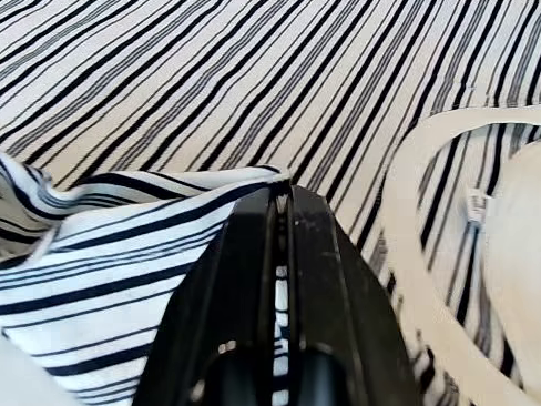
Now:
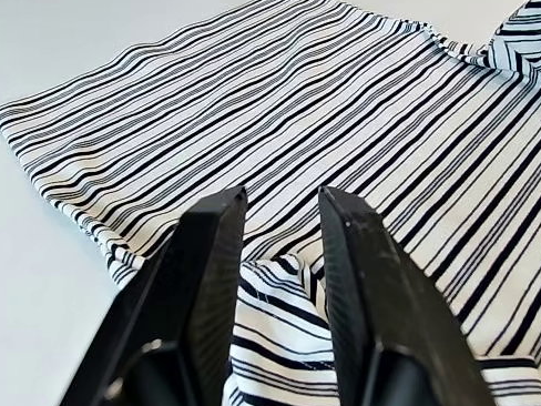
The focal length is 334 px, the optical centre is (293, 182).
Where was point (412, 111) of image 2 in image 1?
out of view
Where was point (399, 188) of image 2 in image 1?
[192, 59]
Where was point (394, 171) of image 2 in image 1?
[186, 43]
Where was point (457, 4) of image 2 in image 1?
out of view
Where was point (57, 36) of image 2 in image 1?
out of view
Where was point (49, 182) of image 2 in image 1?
out of view
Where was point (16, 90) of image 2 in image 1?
out of view
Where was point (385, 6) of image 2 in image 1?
out of view
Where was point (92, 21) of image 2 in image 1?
out of view
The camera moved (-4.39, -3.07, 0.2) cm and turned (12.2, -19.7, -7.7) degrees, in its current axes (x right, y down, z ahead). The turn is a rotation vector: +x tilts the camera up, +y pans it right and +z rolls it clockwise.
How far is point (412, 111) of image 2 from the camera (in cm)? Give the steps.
In image 1: out of view, so can't triangulate
Depth ≈ 23.8 cm
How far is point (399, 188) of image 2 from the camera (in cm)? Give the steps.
In image 1: (192, 59)
Lens distortion: small
With the camera's turn undone = (192, 59) rotated by (-12.2, 19.7, 7.7) degrees = (323, 134)
Shift in x = 323 - 399 = -76 px
Pixels from centre = 323 - 293 = 30 px
Depth = (focal length × move right - pixels from centre × move ahead) / shift = (334 × (-4.39) - 30 × 0.2) / (-76) = (-1466.26 - 6) / (-76) = -1472.26 / (-76) = 19.4 cm
